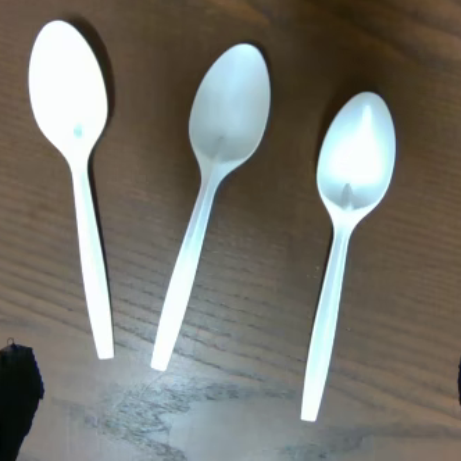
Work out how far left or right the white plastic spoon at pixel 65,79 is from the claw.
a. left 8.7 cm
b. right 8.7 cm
a.

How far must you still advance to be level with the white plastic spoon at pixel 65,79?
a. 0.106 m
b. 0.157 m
b.

